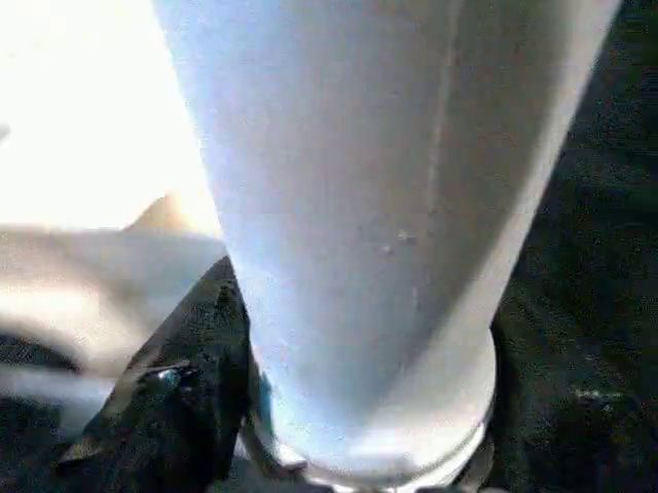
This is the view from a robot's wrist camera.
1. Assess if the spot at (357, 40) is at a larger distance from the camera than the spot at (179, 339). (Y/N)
N
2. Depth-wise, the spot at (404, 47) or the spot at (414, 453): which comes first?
spot at (404, 47)
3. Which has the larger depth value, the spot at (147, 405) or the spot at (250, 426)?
spot at (250, 426)
